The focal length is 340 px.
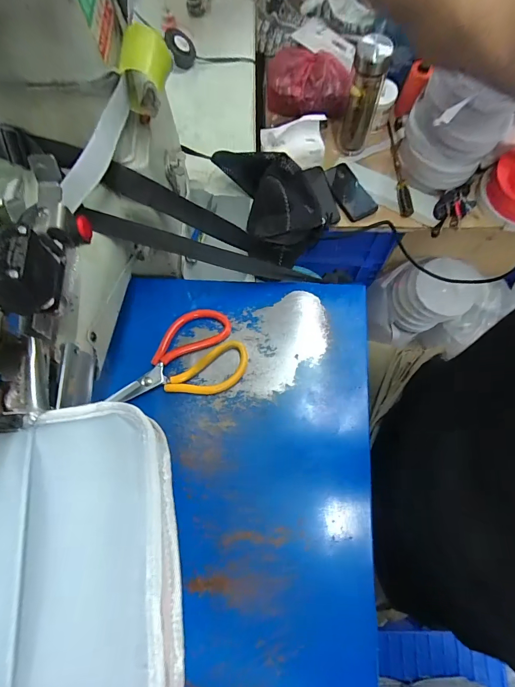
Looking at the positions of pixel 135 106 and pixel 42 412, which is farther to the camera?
pixel 135 106

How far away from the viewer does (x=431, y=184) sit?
35.94 inches

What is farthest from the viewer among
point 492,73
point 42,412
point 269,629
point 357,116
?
point 357,116

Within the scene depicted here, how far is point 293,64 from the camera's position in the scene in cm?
96.4

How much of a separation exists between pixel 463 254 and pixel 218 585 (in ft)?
3.557

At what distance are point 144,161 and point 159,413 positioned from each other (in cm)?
26.5

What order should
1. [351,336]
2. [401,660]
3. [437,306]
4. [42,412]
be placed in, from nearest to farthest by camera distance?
[42,412] < [351,336] < [401,660] < [437,306]

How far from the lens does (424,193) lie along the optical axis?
36.39 inches

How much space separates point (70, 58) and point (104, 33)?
58mm

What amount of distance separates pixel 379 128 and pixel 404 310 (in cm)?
48.1

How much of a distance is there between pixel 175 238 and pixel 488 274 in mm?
1064

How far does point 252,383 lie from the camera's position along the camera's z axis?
422 mm

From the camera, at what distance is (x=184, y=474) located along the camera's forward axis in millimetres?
383

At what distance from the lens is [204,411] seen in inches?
16.16

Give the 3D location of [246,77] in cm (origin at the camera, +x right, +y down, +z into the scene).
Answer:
(-1.8, -46.1, 71.2)

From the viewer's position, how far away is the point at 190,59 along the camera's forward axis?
0.688m

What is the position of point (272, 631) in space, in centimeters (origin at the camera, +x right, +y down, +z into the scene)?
(1.6, 31.4, 32.3)

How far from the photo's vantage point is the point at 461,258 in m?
1.056

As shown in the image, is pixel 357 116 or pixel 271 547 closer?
pixel 271 547

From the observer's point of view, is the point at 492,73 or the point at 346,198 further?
the point at 346,198

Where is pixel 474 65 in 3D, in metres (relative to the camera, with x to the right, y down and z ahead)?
(0.163, -0.200, 0.293)

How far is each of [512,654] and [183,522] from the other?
30.9 cm

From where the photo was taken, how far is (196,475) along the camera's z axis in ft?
1.259
